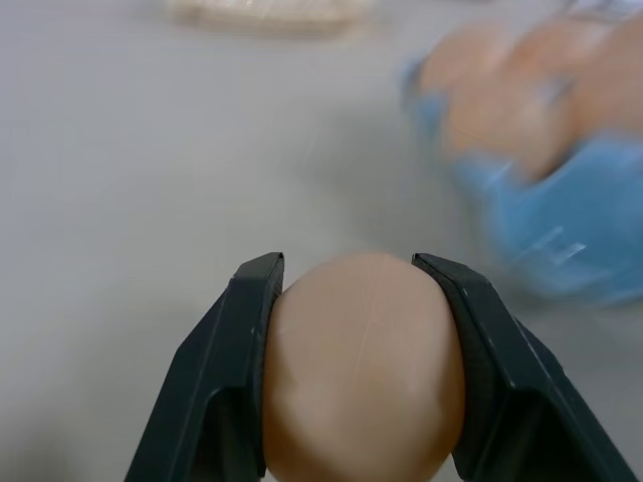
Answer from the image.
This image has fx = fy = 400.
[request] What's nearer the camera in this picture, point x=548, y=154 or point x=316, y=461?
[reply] It looks like point x=316, y=461 is nearer.
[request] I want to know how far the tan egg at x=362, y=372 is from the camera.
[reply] 65 mm, roughly.
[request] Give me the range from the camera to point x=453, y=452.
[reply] I'd say 69 mm.
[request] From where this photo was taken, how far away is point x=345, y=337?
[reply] Approximately 69 mm.
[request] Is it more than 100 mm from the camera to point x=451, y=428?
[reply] no
